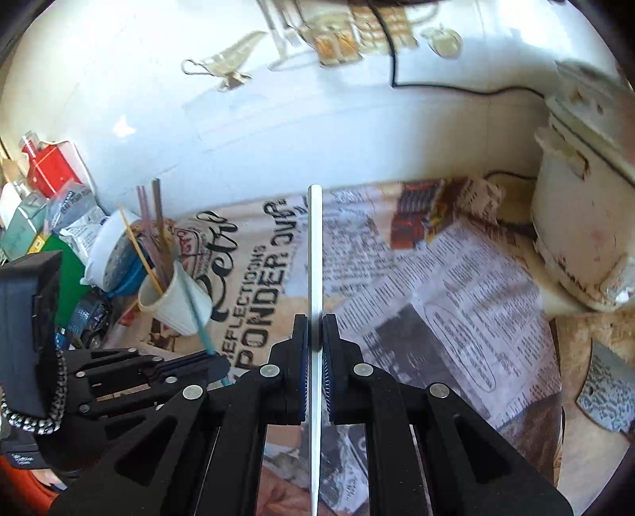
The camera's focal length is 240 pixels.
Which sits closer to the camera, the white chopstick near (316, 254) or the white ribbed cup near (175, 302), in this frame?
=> The white chopstick sits closer.
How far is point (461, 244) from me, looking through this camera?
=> Close to 30.0 cm.
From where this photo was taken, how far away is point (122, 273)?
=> Roughly 41.5 cm.
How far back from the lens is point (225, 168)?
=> It's 38.0 cm away.
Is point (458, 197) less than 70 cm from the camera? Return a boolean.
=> True
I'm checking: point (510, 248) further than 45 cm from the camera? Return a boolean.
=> False
